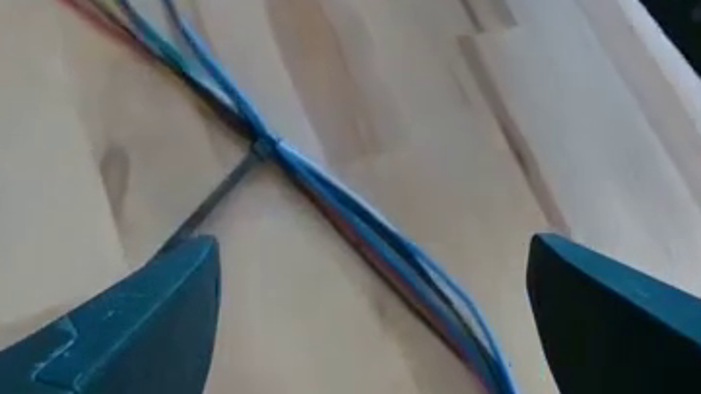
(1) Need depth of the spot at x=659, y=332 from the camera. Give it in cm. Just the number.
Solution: 7.4
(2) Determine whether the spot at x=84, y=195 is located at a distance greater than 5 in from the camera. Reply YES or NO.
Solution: YES
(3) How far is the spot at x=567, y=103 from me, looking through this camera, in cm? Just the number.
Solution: 31.8
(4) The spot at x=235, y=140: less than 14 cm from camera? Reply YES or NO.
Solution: NO
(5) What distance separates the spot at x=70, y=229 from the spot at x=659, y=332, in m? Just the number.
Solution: 0.201
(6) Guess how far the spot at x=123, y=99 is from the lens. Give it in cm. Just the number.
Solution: 24.7
